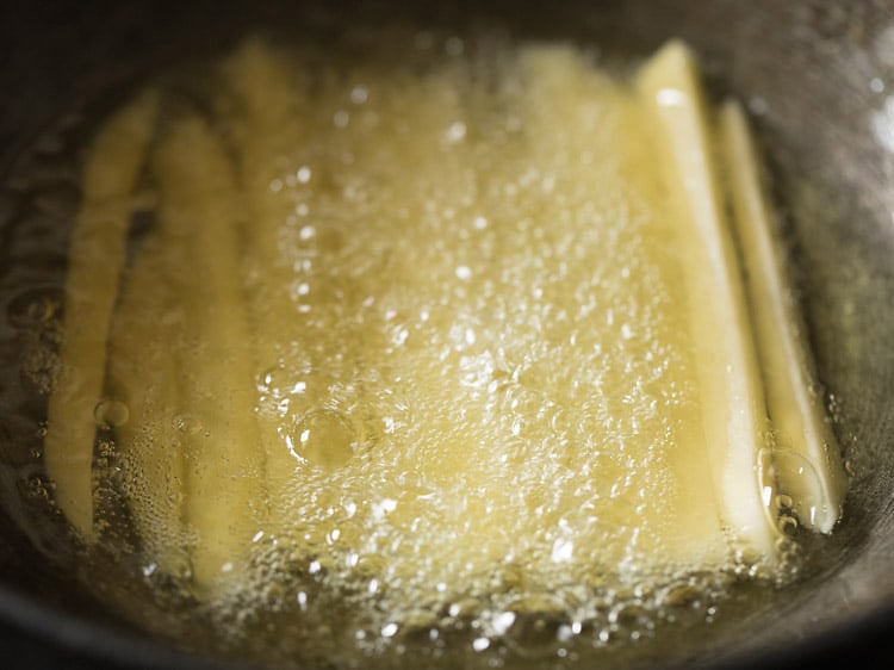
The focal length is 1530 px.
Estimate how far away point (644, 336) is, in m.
0.22
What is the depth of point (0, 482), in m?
0.20
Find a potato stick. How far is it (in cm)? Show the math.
Pixel: (713, 299)
Endpoints: (670, 45), (759, 557)
Apparent span = √((759 - 670)² + (557 - 45)²) = 520 px
Real span ≈ 7.5 cm
Depth = focal length · real span / apparent span = 1530 · 7.5 / 520 = 22.1 cm
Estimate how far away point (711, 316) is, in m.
0.22
